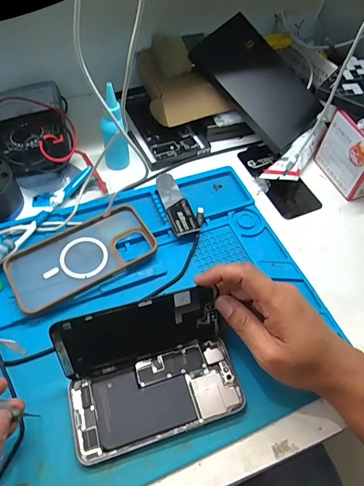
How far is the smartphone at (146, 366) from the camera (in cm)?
32.0
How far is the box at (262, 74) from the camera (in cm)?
53.1
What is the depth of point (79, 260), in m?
0.41
